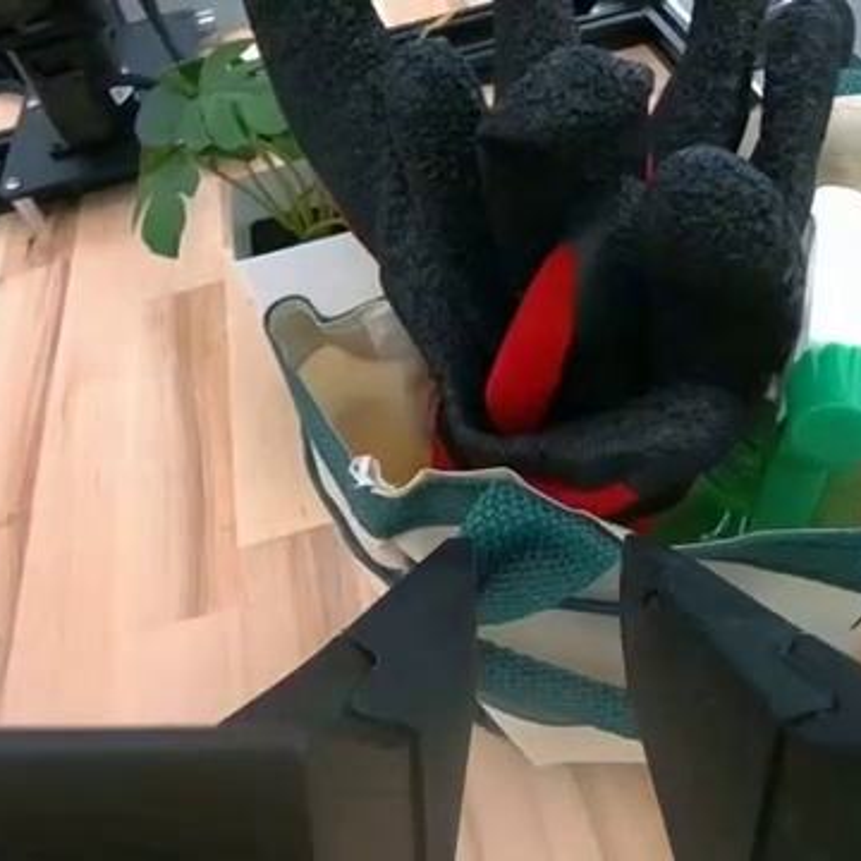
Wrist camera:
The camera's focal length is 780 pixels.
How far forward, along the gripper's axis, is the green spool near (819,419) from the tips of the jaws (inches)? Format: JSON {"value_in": 0.7}
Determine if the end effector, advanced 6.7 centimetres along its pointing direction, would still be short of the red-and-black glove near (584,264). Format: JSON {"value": false}
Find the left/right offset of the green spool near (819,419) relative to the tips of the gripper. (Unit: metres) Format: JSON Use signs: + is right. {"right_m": 0.042}
